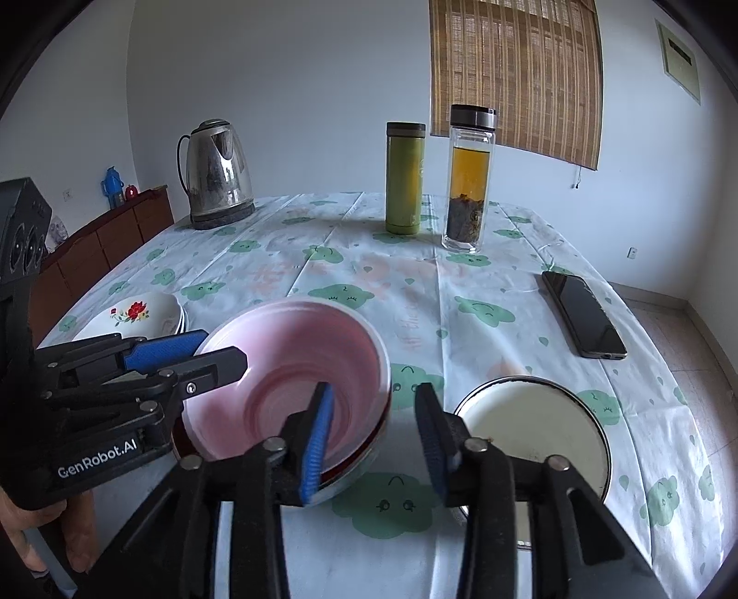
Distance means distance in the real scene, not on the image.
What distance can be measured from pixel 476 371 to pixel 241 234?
45.8 cm

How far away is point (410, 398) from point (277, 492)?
0.151 m

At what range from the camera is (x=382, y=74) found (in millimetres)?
1190

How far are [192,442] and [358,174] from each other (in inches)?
69.98

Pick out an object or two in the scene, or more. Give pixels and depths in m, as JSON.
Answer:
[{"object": "steel kettle", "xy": [217, 175], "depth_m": 0.488}, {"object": "black phone", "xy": [583, 316], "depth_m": 0.268}]

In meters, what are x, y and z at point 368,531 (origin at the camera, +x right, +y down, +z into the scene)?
(-0.002, 0.122, 0.128)

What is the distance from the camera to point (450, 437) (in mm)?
81

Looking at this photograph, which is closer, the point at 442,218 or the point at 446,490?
the point at 446,490

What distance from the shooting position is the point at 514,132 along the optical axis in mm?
1294

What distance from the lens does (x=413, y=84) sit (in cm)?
120.7

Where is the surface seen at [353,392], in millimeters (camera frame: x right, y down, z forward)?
(-11, 44, 161)

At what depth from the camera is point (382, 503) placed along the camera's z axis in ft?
0.465

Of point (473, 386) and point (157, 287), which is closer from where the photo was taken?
point (473, 386)

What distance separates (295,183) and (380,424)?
1899mm

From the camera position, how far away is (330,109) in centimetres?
136.0

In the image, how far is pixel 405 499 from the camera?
0.471 ft

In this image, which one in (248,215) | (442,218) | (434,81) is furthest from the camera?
(434,81)

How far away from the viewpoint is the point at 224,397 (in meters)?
0.155
